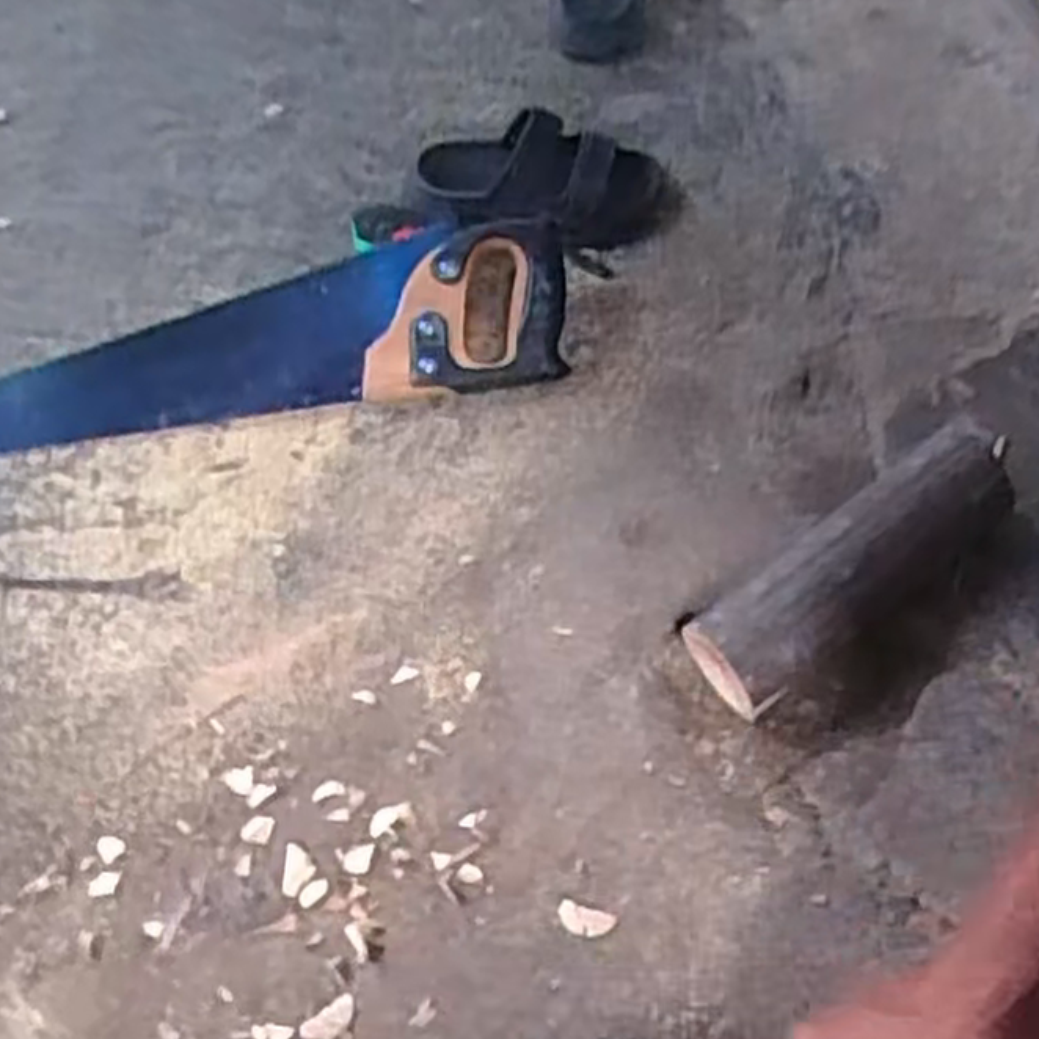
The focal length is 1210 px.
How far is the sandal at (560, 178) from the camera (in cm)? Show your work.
Edge pixels: (424, 148), (669, 208)
Actual size ≈ 19.0 cm
Apparent size = √((669 - 424)² + (208 - 148)²) = 252 px
Distance = focal length · actual size / apparent size = 1210 · 19.0 / 252 = 91.2 cm
